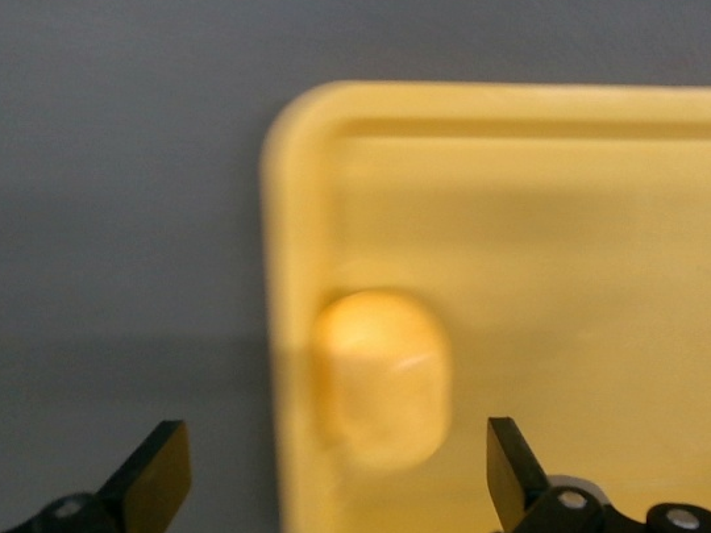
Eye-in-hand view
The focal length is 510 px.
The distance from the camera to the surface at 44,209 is 9 inches.
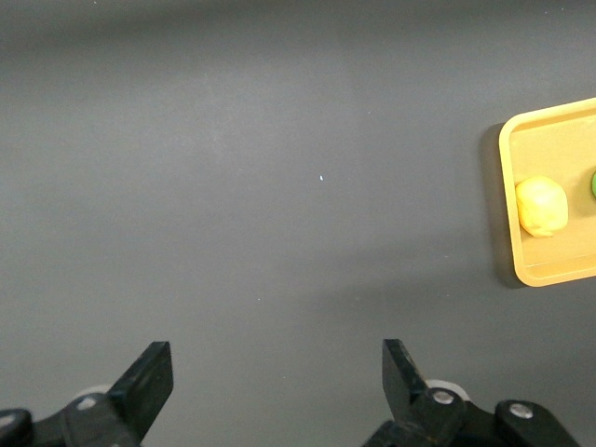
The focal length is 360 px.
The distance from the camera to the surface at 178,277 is 22 inches.
